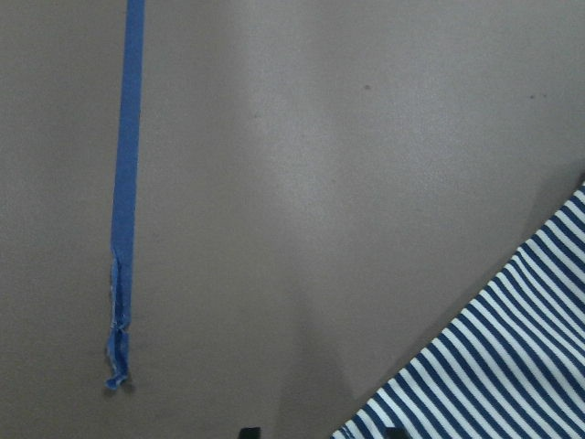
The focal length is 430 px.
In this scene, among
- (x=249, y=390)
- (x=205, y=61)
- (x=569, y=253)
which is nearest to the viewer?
(x=249, y=390)

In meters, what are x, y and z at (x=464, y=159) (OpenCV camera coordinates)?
(0.087, -0.031, 0.215)

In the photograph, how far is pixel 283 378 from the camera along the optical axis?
6.88 inches

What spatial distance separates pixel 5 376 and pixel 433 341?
175mm

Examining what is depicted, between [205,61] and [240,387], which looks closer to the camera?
[240,387]

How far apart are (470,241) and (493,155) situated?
50mm

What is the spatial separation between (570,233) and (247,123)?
163 millimetres

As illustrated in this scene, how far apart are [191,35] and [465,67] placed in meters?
0.15

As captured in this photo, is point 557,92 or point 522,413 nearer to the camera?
point 522,413

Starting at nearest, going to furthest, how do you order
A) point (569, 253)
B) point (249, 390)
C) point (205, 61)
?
point (249, 390), point (569, 253), point (205, 61)

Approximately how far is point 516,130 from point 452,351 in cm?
12.2

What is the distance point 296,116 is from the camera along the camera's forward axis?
0.22m

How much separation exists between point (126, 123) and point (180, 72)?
39 millimetres

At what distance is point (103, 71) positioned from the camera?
0.22 m

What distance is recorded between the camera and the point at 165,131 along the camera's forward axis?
0.686ft

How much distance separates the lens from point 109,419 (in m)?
0.17

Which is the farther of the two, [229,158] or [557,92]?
[557,92]

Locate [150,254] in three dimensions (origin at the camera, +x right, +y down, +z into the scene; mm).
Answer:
(-63, 14, 188)

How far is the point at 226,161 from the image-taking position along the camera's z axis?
0.21 metres

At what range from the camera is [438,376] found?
0.583 feet

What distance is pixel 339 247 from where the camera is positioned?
0.640 feet

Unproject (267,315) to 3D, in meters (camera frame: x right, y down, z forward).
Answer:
(-0.011, 0.040, 0.183)

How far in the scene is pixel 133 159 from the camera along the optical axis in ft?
0.67
